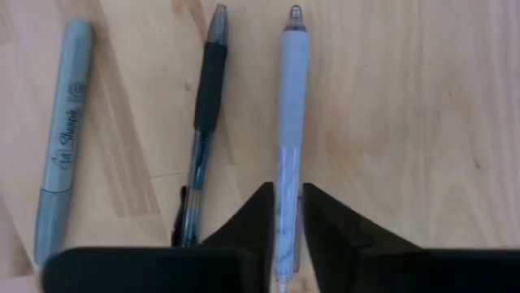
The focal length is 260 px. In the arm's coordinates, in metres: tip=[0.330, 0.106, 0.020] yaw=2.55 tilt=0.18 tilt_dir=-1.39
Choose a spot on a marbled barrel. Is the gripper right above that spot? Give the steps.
Marbled barrel: pixel (286, 213)
Going straight down, the gripper lands at: (287, 184)
Offset right in the image ≈ 0.000 m
Offset up in the image ≈ -0.012 m
Image right, in the arm's axes = (cos(yaw), sin(yaw)) = (cos(2.55), sin(2.55)) = (-0.830, 0.558)
Image up, in the arm's axes = (-sin(yaw), cos(yaw)) = (-0.558, -0.830)
Move = offset right · image right + offset up · image up = 0.000 · (-0.830, 0.558) + (-0.012) · (-0.558, -0.830) = (0.007, 0.010) m
Target = tip + move = (0.330, 0.106) + (0.007, 0.010) = (0.337, 0.116) m
Length of the move = √(0.007² + 0.010²) = 0.012 m
Lined up (within 0.02 m)? 0.012 < 0.02, so yes
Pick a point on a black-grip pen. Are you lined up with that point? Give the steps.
Black-grip pen: pixel (206, 106)
Going straight down, the gripper lands at: (287, 184)
Offset right in the image ≈ -0.038 m
Offset up in the image ≈ 0.033 m
Image right, in the arm's axes = (cos(yaw), sin(yaw)) = (cos(2.55), sin(2.55)) = (-0.830, 0.558)
Image up, in the arm's axes = (-sin(yaw), cos(yaw)) = (-0.558, -0.830)
Move = offset right · image right + offset up · image up = -0.038 · (-0.830, 0.558) + 0.033 · (-0.558, -0.830) = (0.013, -0.049) m
Target = tip + move = (0.330, 0.106) + (0.013, -0.049) = (0.343, 0.057) m
Length of the move = √(0.013² + (-0.049)²) = 0.051 m
Lined up (within 0.02 m)? 0.051 ≥ 0.02, so no
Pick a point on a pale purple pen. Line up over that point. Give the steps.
Pale purple pen: pixel (293, 122)
Going straight down, the gripper lands at: (287, 184)
Offset right in the image ≈ 0.002 m
Offset up in the image ≈ 0.028 m
Image right, in the arm's axes = (cos(yaw), sin(yaw)) = (cos(2.55), sin(2.55)) = (-0.830, 0.558)
Image up, in the arm's axes = (-sin(yaw), cos(yaw)) = (-0.558, -0.830)
Move = offset right · image right + offset up · image up = 0.002 · (-0.830, 0.558) + 0.028 · (-0.558, -0.830) = (-0.017, -0.022) m
Target = tip + move = (0.330, 0.106) + (-0.017, -0.022) = (0.313, 0.084) m
Length of the move = √((-0.017)² + (-0.022)²) = 0.028 m
Lined up to begin with (within 0.02 m)? 0.028 ≥ 0.02, so no
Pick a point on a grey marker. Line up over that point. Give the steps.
Grey marker: pixel (66, 139)
Going straight down, the gripper lands at: (287, 184)
Offset right in the image ≈ -0.111 m
Offset up in the image ≈ 0.016 m
Image right, in the arm's axes = (cos(yaw), sin(yaw)) = (cos(2.55), sin(2.55)) = (-0.830, 0.558)
Image up, in the arm's axes = (-sin(yaw), cos(yaw)) = (-0.558, -0.830)
Move = offset right · image right + offset up · image up = -0.111 · (-0.830, 0.558) + 0.016 · (-0.558, -0.830) = (0.083, -0.075) m
Target = tip + move = (0.330, 0.106) + (0.083, -0.075) = (0.413, 0.031) m
Length of the move = √(0.083² + (-0.075)²) = 0.112 m
Lined up to begin with (within 0.02 m)? 0.112 ≥ 0.02, so no
